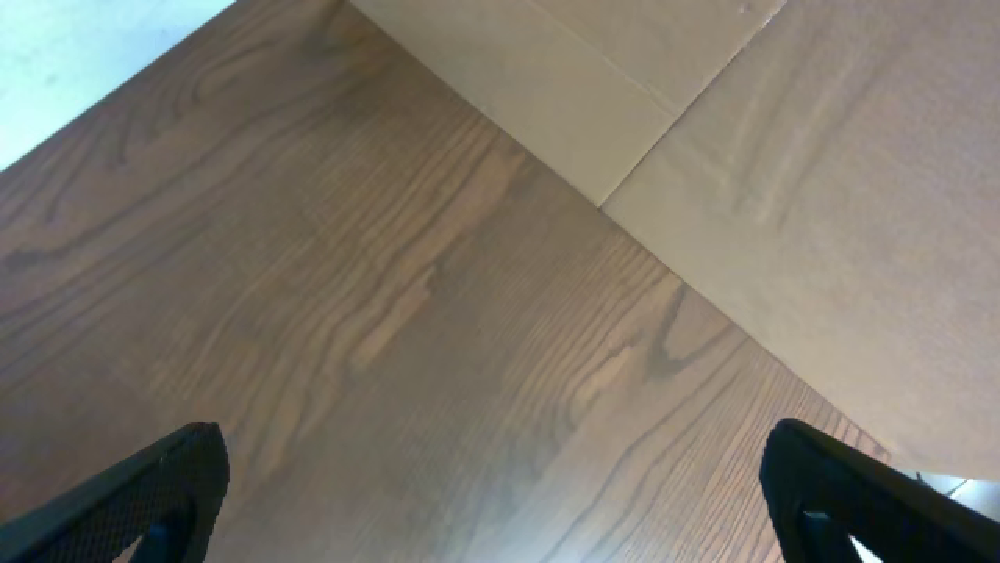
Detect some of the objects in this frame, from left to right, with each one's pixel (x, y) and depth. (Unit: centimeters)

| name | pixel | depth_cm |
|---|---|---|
| brown cardboard sheet | [589, 88] | 39.0 |
| brown cardboard sheet | [833, 191] | 30.9 |

